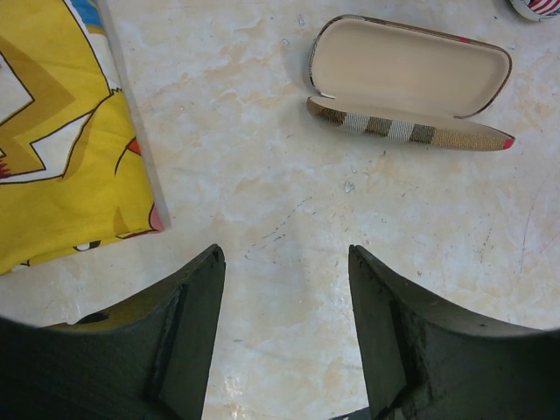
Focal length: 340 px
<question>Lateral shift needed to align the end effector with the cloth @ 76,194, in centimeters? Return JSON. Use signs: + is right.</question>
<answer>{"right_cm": -13.0}</answer>
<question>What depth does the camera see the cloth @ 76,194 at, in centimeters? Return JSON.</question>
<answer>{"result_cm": 20.9}</answer>
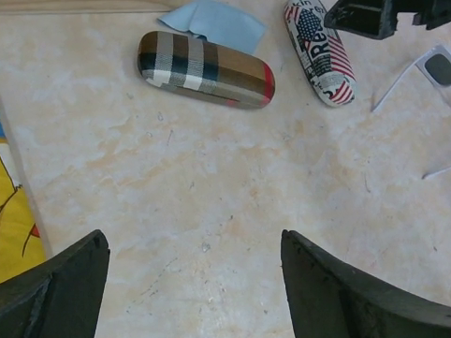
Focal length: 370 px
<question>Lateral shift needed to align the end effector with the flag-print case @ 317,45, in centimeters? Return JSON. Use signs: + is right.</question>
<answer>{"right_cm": 14.9}</answer>
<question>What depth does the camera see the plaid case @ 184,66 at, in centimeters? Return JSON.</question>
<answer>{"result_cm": 37.3}</answer>
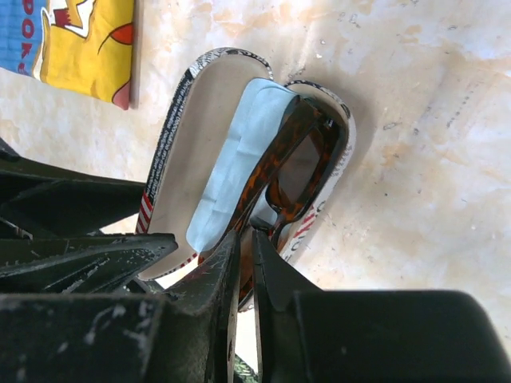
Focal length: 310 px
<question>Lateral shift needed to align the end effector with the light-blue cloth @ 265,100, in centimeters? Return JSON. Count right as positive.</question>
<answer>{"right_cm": 0.9}</answer>
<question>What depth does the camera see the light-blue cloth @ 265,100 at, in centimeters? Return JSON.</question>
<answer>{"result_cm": 15.8}</answer>
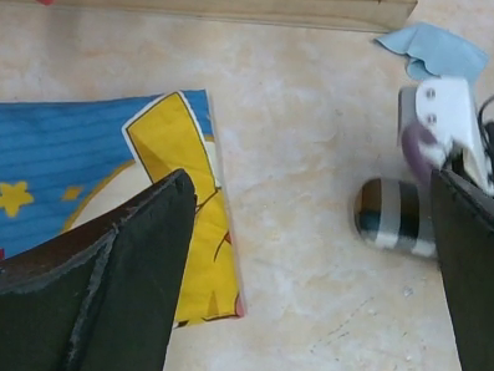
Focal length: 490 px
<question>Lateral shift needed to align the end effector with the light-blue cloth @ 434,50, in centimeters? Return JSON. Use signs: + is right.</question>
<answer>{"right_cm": 13.6}</answer>
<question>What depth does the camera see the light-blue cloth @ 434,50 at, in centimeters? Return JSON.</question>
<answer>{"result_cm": 54.4}</answer>
